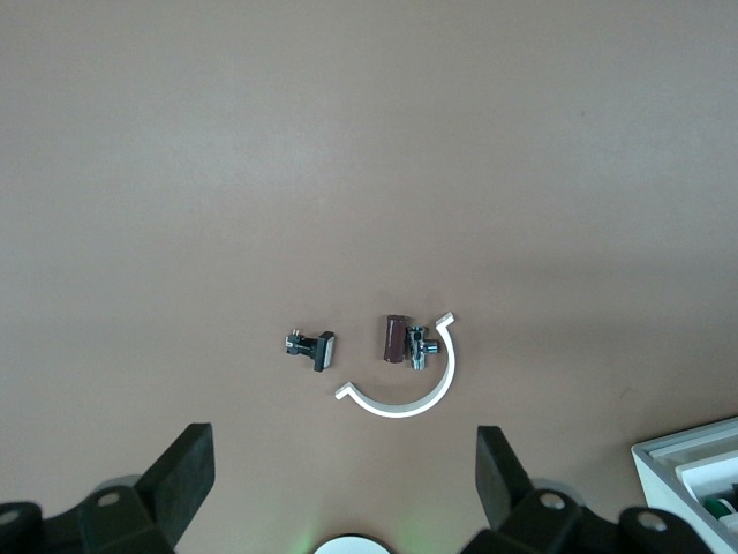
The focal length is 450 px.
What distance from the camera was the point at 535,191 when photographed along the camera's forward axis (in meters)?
0.581

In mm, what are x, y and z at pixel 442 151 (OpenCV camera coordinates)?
(90, -169, 578)

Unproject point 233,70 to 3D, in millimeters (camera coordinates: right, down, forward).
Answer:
(-180, -273, 575)

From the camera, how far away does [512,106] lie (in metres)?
0.563

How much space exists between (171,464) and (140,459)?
68.1 cm

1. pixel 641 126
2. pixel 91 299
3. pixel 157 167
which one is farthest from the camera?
pixel 91 299

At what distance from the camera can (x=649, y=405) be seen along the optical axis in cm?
62.6

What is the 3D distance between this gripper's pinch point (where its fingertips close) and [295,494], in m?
0.591

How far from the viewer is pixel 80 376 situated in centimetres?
66.7

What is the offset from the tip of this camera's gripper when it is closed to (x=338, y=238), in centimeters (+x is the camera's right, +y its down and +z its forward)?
(-3.6, -12.1, 44.3)

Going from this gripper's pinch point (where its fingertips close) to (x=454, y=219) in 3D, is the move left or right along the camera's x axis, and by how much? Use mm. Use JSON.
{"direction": "right", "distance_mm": 119}

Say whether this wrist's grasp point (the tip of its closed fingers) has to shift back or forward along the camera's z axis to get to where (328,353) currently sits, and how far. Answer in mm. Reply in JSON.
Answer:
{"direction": "forward", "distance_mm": 451}

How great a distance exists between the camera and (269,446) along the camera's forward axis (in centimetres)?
67.0

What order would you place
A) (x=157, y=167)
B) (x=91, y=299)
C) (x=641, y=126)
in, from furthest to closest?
(x=91, y=299) → (x=157, y=167) → (x=641, y=126)

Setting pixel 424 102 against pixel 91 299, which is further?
pixel 91 299

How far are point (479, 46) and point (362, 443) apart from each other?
56.2 cm

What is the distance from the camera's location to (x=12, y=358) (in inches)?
26.27

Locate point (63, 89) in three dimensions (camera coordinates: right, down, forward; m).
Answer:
(-0.412, -0.257, 0.591)

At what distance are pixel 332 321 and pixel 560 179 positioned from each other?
1.174 ft

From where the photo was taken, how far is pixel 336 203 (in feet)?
1.964

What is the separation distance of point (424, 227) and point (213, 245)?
291 mm

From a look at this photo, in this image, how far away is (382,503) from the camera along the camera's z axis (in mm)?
677

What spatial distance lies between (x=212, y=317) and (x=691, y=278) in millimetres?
658

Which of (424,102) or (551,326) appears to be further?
(551,326)

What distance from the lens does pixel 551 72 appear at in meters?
0.553

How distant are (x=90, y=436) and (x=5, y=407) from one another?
13.8 cm
